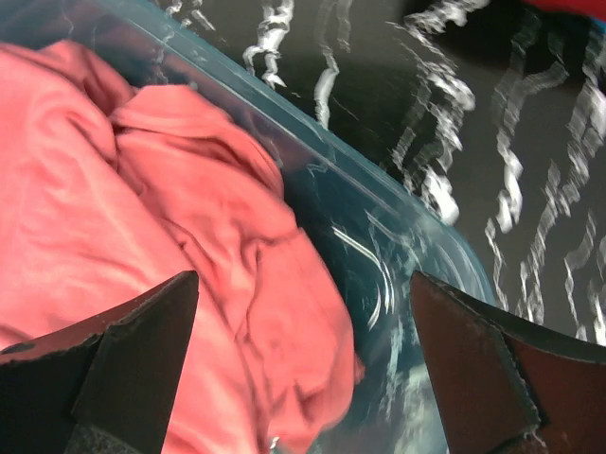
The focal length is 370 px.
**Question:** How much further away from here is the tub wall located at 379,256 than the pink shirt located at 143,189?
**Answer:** Approx. 4.9 centimeters

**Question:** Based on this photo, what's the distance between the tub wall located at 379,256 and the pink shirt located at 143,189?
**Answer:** Approx. 16.9 centimeters

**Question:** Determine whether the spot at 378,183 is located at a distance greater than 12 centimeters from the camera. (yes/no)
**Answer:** Yes

